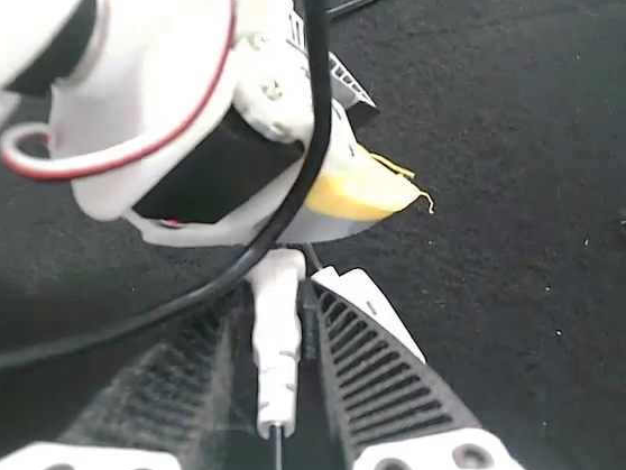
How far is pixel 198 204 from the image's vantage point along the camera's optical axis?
0.106m

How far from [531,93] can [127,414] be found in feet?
1.046

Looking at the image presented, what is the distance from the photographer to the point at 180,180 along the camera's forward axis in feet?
0.321

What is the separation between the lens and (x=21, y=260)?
201 millimetres

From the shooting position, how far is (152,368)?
9.5 centimetres

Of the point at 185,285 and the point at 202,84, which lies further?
the point at 185,285

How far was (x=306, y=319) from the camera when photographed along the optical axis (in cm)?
12.2

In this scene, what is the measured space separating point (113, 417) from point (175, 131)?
0.159 ft

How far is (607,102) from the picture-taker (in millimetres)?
344

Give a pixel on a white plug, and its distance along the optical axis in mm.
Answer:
[277, 338], 120 mm

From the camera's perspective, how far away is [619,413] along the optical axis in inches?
9.35

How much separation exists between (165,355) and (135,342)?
0.108 metres

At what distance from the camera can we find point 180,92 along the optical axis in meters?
0.086

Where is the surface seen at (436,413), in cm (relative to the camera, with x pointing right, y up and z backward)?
(2.1, -3.0, -8.6)

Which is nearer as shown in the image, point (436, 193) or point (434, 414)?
point (434, 414)

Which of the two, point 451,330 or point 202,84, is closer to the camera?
point 202,84

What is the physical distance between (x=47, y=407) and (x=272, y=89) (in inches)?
5.85

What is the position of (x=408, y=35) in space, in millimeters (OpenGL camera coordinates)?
(61, 126, -320)
